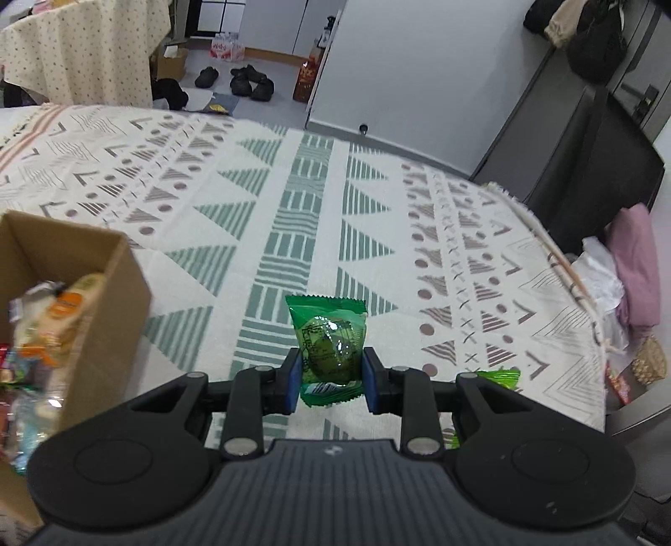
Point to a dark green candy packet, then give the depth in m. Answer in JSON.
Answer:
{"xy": [329, 336], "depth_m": 0.138}

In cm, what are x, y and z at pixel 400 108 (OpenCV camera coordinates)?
(31.8, -80.3, 129.0)

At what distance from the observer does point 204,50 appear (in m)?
1.918

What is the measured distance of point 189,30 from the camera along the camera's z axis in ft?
6.930

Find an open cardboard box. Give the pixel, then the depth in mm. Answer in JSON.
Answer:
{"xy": [113, 294], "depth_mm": 161}

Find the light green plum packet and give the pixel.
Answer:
(500, 374)

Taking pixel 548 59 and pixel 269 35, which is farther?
pixel 269 35

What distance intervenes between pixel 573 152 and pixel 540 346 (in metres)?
0.418

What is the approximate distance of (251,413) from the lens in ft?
0.239

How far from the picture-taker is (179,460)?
5.0 centimetres

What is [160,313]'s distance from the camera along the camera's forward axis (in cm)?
24.8

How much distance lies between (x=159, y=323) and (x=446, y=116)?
149.5 cm

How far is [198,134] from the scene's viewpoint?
1.430 ft

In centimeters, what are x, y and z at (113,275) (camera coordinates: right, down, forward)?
(-13.6, -0.3, 15.9)

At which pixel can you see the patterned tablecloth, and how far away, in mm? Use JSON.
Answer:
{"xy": [293, 234], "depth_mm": 354}

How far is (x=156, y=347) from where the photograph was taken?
0.228 metres

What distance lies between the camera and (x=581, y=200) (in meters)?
0.472

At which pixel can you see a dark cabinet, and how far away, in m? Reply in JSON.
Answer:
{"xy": [578, 167], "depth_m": 0.450}

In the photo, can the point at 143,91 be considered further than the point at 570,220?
Yes

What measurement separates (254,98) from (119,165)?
4.649 ft

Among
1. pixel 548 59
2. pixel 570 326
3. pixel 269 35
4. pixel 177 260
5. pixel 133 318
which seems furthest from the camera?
pixel 269 35

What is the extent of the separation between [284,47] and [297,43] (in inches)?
4.19
